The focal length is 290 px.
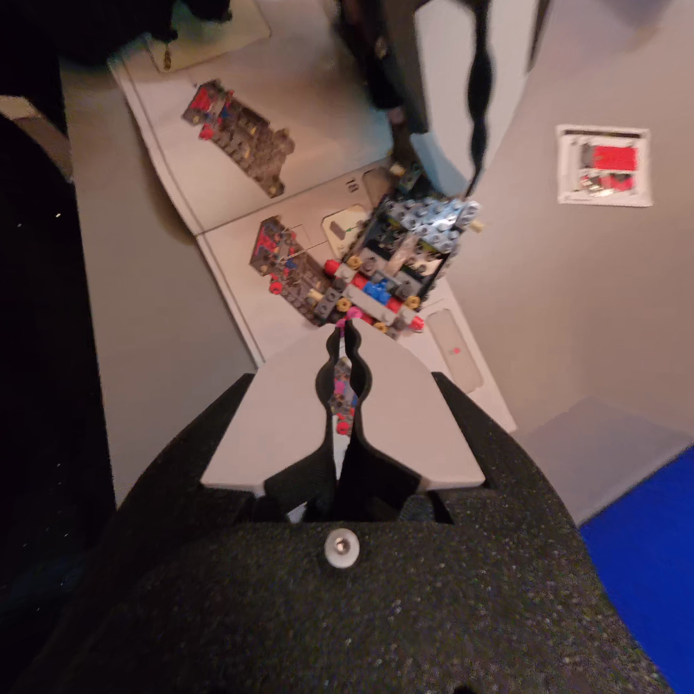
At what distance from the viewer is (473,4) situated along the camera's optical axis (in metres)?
0.12

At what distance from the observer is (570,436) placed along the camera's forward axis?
0.19 m

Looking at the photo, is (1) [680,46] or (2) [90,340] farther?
(1) [680,46]

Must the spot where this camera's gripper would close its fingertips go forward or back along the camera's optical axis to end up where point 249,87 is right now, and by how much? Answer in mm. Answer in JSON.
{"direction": "forward", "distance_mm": 21}

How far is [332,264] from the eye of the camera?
0.548 feet

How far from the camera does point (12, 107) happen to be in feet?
0.56

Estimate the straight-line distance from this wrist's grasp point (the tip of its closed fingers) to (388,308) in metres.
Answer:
0.04

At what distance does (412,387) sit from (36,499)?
227 mm

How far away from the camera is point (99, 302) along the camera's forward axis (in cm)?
16.4

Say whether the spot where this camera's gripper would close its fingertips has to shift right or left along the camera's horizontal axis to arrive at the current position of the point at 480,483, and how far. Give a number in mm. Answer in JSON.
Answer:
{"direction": "right", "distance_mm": 30}

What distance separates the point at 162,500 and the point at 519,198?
239 mm

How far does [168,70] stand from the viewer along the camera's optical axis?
16.8 cm

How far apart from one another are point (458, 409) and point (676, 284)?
0.24 m

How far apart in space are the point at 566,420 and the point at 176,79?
0.32 meters

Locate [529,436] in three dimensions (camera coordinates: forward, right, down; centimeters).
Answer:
(19.0, 11.9, 5.8)

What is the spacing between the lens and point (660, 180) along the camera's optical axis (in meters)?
0.20

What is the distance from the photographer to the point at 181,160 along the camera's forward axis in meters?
0.15

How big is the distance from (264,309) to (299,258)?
37 mm

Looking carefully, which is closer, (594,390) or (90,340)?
(90,340)

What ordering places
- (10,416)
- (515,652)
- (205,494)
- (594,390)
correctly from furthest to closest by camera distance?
(594,390) → (10,416) → (205,494) → (515,652)

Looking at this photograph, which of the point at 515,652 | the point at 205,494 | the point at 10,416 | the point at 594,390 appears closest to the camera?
the point at 515,652

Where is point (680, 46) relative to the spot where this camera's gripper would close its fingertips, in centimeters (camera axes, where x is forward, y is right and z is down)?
(6.2, 23.7, -20.3)

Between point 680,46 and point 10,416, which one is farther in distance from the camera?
point 680,46

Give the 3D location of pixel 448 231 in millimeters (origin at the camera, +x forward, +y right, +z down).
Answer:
(174, 61, -69)

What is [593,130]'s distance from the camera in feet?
0.65

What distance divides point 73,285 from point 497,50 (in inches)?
9.68

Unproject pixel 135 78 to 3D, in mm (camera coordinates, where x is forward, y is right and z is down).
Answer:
(166, -121, -153)
